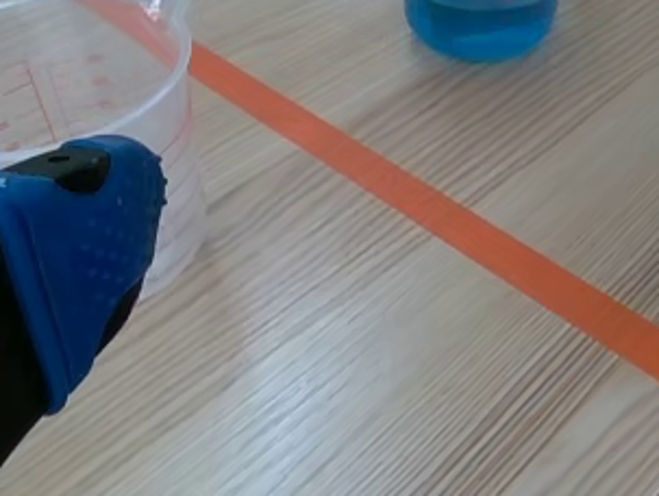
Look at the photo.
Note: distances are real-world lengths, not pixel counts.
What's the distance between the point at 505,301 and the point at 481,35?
5.8 inches
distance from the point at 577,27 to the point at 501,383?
9.1 inches
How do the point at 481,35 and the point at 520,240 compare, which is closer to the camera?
the point at 520,240
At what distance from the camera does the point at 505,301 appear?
12.1 inches
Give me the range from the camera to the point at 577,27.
17.0 inches
